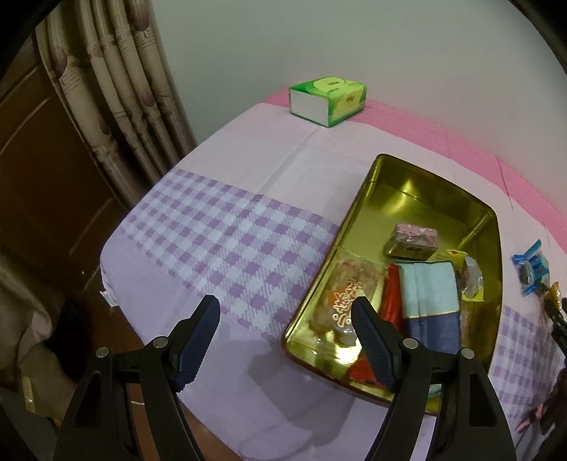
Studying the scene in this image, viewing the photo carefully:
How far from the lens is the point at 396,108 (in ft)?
1.297

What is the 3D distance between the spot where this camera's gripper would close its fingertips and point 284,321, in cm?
6.3

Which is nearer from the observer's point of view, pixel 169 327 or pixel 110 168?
pixel 169 327

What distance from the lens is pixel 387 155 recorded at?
0.221m

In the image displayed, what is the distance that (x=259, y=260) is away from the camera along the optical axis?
0.704 feet

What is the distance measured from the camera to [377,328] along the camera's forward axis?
81 millimetres

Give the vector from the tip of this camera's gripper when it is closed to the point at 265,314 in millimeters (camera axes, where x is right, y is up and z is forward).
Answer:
(-17, -32, 56)

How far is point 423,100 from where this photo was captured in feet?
1.119

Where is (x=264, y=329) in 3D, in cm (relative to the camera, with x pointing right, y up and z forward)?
(-1.7, -7.8, 17.9)

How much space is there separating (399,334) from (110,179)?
97.1 centimetres

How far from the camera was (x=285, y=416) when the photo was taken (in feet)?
0.449

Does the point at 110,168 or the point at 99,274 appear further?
the point at 99,274

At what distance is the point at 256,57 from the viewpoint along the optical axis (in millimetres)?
450

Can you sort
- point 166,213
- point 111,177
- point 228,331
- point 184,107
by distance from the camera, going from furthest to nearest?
1. point 184,107
2. point 111,177
3. point 166,213
4. point 228,331

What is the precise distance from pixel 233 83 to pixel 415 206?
25.64 inches

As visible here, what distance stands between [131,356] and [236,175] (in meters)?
0.262

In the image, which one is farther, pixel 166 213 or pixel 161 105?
pixel 161 105

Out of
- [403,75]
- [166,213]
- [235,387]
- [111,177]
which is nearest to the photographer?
[235,387]

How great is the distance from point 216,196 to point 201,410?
0.806ft

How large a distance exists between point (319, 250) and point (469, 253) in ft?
0.644

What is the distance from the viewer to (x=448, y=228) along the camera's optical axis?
0.219 m

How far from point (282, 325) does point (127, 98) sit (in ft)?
2.880

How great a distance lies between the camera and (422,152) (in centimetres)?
30.4

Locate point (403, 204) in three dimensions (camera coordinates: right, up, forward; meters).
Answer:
(0.149, 0.043, 0.242)

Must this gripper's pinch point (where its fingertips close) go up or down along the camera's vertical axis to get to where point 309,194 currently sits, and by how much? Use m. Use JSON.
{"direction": "up", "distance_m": 0.089}

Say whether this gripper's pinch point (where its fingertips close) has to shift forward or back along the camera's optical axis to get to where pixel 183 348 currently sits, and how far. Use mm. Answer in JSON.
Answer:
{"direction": "back", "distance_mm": 63}

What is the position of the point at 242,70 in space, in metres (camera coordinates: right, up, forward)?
(-0.127, 0.509, 0.505)
